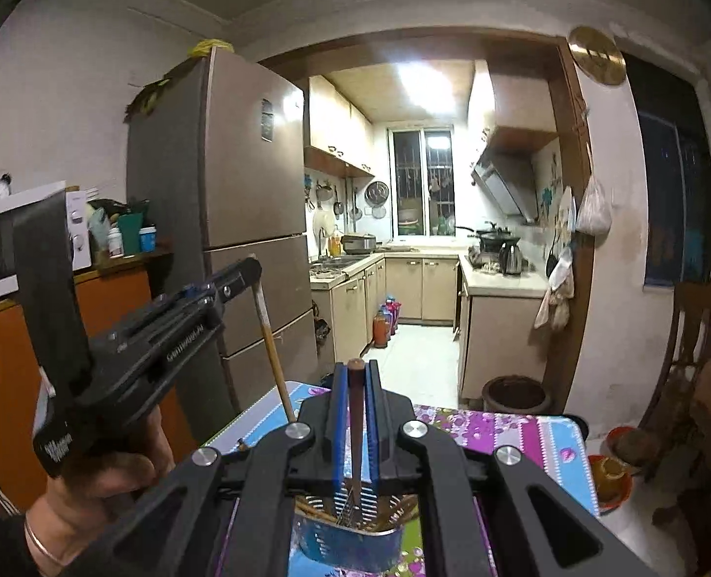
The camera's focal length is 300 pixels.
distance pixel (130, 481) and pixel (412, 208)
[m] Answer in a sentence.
Between pixel (130, 481) and pixel (412, 208), the distance is 3.6m.
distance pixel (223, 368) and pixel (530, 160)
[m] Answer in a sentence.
Between pixel (223, 368) and pixel (530, 160), the distance is 2.3m.
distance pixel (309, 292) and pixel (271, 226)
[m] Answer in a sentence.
Between pixel (309, 292) and pixel (271, 226), the distance is 0.4m.
